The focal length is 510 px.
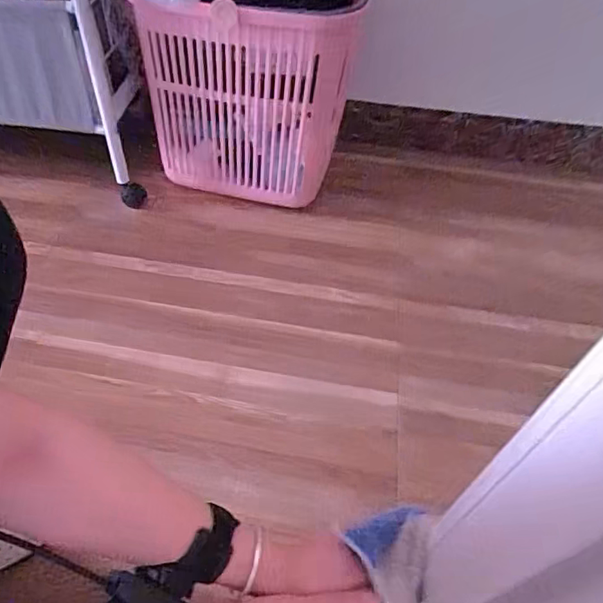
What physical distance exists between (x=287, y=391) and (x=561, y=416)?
0.487 meters

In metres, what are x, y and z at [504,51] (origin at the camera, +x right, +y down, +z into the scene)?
(0.395, -0.493, 1.111)

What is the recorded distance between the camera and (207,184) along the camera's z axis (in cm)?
101.1

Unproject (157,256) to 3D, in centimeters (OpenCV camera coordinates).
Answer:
(-25.7, -7.8, 88.6)

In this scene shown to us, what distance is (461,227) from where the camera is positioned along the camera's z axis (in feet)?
3.488

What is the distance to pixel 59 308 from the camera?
0.781 metres

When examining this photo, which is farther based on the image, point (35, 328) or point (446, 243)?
point (446, 243)

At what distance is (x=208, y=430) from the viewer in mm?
658

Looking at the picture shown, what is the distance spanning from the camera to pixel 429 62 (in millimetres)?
1085

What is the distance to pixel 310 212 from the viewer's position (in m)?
1.022

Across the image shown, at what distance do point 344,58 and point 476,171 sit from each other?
0.490 meters

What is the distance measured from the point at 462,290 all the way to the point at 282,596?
0.646m

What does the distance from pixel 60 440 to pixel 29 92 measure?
2.561 feet

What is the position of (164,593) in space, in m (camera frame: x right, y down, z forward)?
(-0.103, 0.218, 0.359)

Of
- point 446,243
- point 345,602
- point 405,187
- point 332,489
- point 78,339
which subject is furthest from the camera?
point 405,187

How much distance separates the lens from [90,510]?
0.321m

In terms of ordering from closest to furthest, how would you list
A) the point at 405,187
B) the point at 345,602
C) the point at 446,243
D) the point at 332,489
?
the point at 345,602, the point at 332,489, the point at 446,243, the point at 405,187

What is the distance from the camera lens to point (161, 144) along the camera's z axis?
0.998 meters

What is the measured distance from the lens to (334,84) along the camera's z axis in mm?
861

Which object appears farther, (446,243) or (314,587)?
(446,243)

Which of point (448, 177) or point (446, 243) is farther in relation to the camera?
point (448, 177)

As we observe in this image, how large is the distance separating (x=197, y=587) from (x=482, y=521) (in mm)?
210

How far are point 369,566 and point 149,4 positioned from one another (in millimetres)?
797
